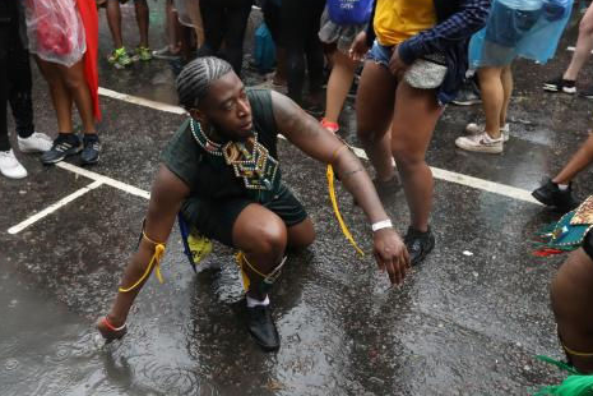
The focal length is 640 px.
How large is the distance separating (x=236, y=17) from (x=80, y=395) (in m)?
3.49

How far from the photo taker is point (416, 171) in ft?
10.9

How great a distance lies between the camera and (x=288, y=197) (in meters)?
3.22

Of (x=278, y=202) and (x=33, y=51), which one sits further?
(x=33, y=51)

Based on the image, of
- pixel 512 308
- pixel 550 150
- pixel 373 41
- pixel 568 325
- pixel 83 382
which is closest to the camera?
pixel 568 325

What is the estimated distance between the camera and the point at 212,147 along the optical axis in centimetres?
262

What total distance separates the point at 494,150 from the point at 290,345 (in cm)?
247

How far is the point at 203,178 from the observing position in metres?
2.77

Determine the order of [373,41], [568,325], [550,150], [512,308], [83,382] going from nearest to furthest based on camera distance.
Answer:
[568,325]
[83,382]
[512,308]
[373,41]
[550,150]

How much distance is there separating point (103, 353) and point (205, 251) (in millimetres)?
699

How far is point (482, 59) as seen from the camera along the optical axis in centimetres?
457

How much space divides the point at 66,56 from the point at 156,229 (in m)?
2.11

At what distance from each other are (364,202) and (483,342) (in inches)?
38.8

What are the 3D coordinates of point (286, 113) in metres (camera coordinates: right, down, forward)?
(-0.05, -0.35, 2.71)

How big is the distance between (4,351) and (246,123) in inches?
62.7

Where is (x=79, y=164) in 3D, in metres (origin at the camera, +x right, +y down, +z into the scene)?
(-1.56, -0.24, 4.53)

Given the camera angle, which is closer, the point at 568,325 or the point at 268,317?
the point at 568,325

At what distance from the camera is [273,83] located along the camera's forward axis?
19.7 ft

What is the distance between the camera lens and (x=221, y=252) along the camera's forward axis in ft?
11.9

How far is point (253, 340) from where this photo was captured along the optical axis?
299 cm

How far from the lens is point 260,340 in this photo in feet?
9.66

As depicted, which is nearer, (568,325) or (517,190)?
(568,325)

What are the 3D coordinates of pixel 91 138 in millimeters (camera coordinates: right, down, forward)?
(-1479, -427, 4545)
